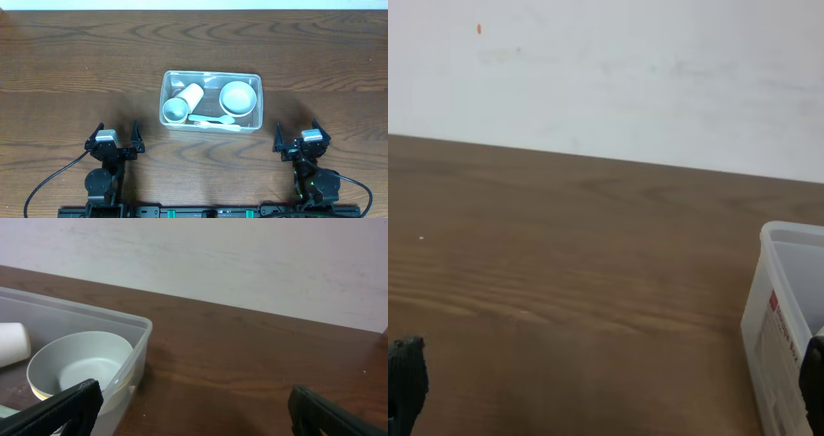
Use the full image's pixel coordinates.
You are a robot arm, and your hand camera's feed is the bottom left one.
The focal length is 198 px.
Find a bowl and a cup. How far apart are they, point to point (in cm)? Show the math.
Bowl: pixel (79, 360), depth ≈ 28.8 cm
Cup: pixel (11, 343), depth ≈ 27.5 cm
Gap across the image ≈ 9.2 cm
Depth gap = 28.8 - 27.5 = 1.3 cm
Distance = sqrt(gap across the image^2 + depth gap^2) = sqrt(9.2^2 + 1.3^2) = 9.3 cm
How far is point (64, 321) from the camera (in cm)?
30.2
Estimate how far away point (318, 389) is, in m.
0.353
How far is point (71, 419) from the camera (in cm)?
7.8
